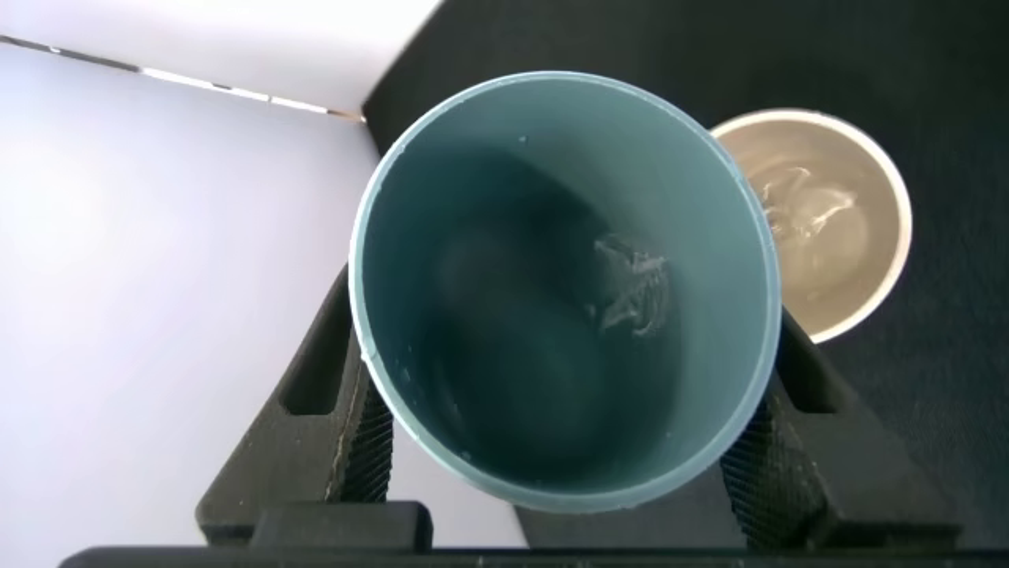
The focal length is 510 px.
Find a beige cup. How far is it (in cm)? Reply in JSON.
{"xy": [856, 243], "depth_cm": 21.7}
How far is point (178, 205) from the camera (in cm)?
34.3
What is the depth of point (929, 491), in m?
0.068
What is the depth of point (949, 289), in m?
0.218
